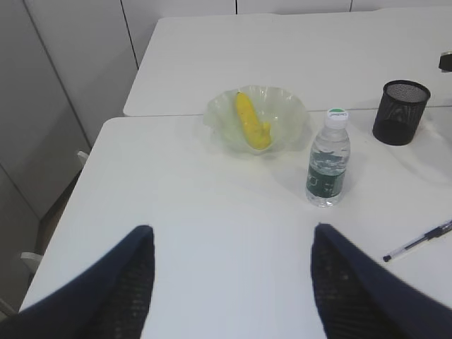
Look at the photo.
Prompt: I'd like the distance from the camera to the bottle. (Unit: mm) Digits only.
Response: 527

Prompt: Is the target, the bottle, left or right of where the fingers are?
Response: right

